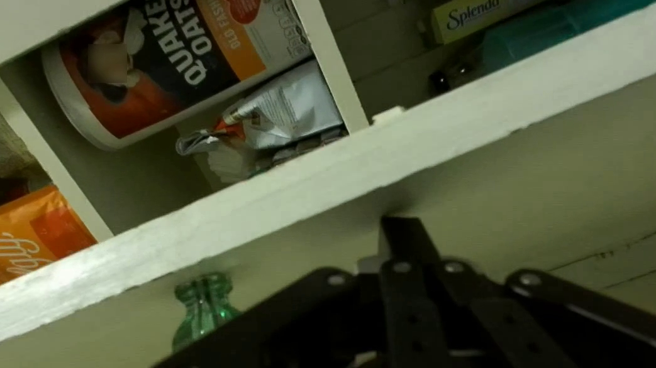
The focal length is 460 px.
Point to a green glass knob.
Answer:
(204, 308)

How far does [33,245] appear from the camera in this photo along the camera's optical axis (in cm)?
48.1

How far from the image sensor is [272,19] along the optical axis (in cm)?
41.8

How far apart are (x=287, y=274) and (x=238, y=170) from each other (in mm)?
417

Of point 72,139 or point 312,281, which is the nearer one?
point 312,281

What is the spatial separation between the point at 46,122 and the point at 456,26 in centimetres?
49.0

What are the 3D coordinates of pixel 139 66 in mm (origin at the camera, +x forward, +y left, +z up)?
(425, 175, 108)

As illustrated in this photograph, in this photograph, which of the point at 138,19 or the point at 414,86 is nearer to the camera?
the point at 138,19

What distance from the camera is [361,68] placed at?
708 mm

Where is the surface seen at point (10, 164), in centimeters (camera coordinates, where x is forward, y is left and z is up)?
(50.1, 35.1, 2.1)

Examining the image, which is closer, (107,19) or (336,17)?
(107,19)

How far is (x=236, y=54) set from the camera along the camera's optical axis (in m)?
0.429

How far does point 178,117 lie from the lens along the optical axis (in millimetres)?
468

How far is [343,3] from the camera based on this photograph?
2.192 feet

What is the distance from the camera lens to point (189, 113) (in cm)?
46.9

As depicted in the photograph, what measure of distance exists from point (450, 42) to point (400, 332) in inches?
25.39

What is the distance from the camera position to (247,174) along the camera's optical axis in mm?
579

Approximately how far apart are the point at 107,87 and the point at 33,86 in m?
0.073
